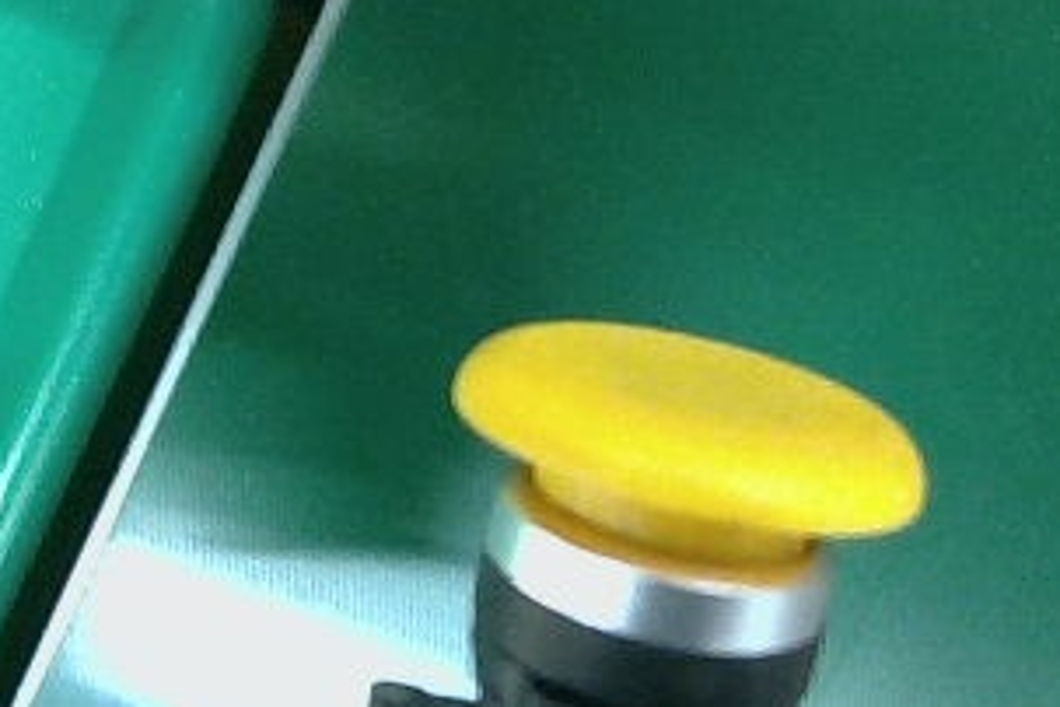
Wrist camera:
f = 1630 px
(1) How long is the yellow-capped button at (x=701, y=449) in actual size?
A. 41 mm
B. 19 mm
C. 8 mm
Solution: A
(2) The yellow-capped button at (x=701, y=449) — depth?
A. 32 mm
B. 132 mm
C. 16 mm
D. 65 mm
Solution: B
